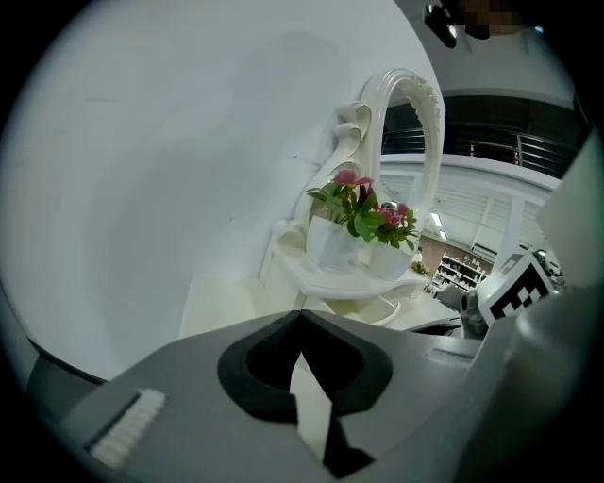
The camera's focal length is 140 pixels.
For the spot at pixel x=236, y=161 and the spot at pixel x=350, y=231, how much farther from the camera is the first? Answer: 4.7 cm
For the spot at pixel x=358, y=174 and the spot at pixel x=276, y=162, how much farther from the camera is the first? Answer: 3.5 cm
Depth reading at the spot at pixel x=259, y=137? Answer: 19.8 cm
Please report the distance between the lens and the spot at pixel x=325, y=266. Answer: 20.7 cm
